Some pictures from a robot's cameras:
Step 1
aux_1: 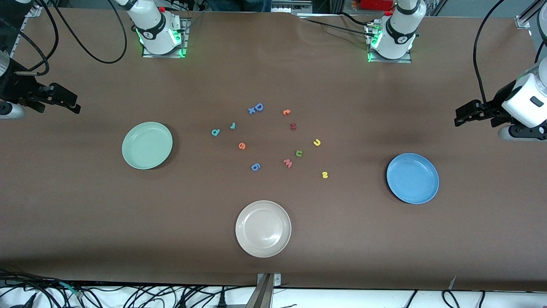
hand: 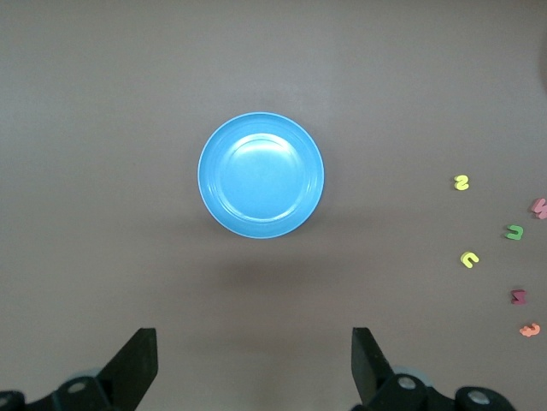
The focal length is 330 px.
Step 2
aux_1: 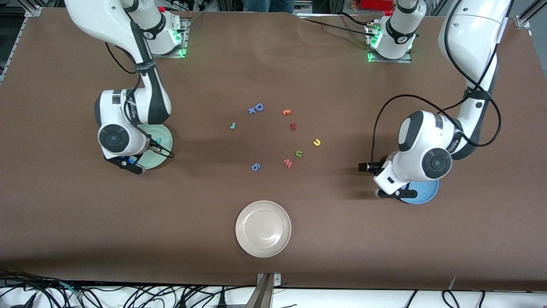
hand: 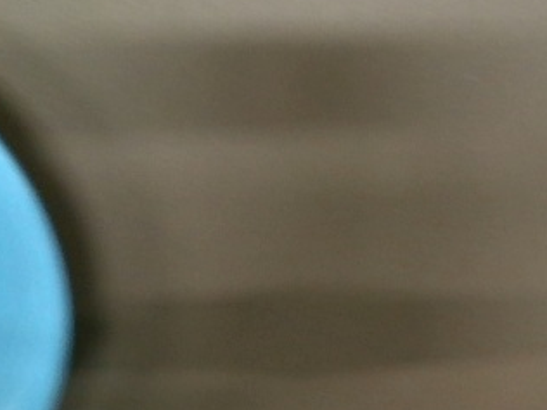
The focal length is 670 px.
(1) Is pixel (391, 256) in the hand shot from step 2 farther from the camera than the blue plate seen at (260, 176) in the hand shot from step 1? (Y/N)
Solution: N.
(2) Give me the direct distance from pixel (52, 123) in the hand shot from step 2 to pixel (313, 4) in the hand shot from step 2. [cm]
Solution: 9.3cm.
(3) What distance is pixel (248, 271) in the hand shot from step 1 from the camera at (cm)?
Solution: 56.7cm.
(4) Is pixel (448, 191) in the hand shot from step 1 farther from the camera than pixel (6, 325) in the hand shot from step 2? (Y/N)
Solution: Y.
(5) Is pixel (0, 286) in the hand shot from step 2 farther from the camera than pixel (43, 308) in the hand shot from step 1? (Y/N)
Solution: N.
